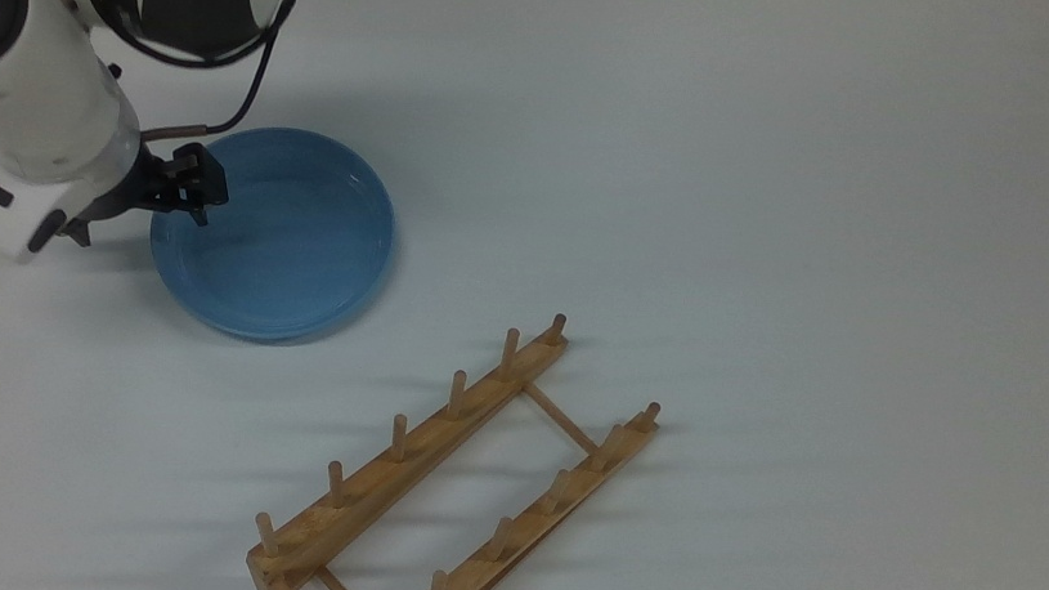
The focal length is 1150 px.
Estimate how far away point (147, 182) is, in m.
0.782
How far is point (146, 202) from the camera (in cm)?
81.7
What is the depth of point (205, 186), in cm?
82.2
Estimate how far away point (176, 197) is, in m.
0.840
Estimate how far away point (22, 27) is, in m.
0.566
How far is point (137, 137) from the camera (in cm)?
72.8
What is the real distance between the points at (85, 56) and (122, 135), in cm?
8.2
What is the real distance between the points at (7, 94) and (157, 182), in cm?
22.2
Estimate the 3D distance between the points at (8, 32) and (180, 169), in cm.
24.6
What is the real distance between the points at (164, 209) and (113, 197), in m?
0.083
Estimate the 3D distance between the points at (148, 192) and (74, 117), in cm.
18.4
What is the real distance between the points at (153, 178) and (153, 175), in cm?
1.0
